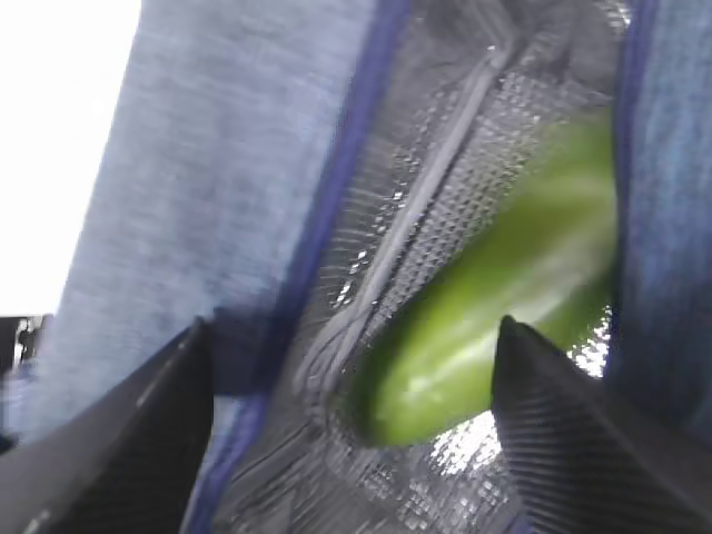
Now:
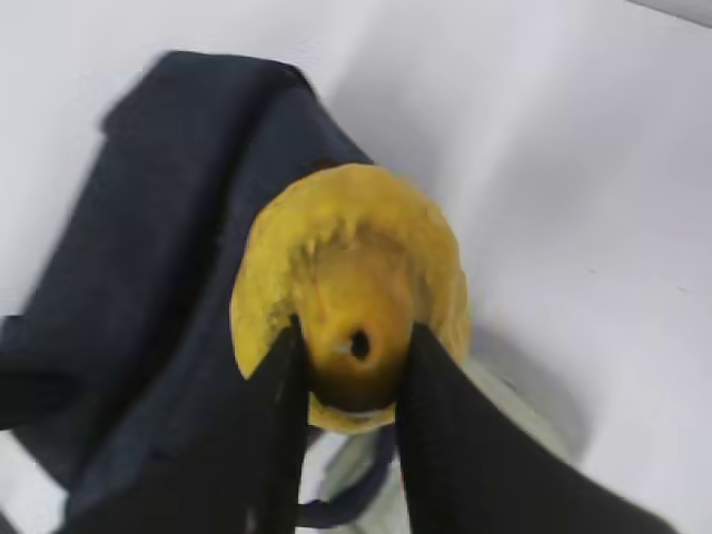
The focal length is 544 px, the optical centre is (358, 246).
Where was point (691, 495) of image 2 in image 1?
out of view
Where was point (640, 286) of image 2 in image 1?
out of view
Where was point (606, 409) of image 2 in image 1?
out of view
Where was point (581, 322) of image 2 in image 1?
out of view
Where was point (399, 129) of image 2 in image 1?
out of view
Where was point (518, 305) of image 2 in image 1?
out of view
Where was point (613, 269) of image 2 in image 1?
out of view
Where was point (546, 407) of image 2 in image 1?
out of view
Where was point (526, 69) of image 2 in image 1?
out of view
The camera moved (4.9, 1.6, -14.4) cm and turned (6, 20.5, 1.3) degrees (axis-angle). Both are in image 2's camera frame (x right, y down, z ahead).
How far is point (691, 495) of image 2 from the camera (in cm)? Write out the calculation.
In image 1: out of view, so can't triangulate
Estimated depth: about 31.3 cm
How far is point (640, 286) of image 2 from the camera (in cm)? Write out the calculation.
In image 1: out of view, so can't triangulate
Estimated depth: about 33.8 cm
